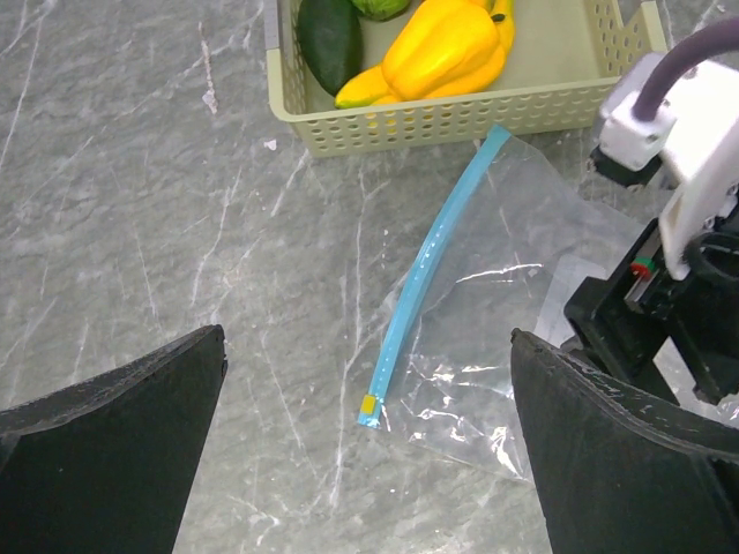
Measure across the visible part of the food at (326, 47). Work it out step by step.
Real size ≈ 5.3 cm
Opposite edges: (300, 47), (361, 47)
Size in the image = 361 − 300 = 61 px
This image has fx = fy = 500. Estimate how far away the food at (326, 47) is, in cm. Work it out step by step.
Depth = focal length × real size / size in the image = 500 × 5.3 / 61 = 43.4 cm
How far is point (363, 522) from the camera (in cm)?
38.2
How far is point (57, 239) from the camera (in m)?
0.448
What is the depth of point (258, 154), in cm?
45.5
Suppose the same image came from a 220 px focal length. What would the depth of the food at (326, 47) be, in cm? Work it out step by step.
Depth = focal length × real size / size in the image = 220 × 5.3 / 61 = 19.1 cm
